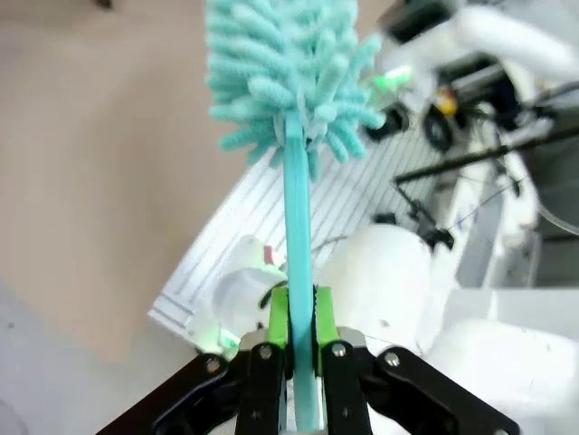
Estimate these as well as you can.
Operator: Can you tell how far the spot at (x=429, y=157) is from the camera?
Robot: 98.5 cm
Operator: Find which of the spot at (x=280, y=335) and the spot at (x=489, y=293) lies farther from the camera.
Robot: the spot at (x=489, y=293)
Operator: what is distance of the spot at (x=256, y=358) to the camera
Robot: 10.1 cm
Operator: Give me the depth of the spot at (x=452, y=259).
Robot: 82.1 cm
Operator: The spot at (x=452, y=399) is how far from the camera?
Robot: 7.5 cm
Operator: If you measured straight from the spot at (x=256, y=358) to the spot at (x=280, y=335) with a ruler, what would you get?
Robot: 1.6 cm
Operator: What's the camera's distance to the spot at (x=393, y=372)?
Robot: 9.0 cm
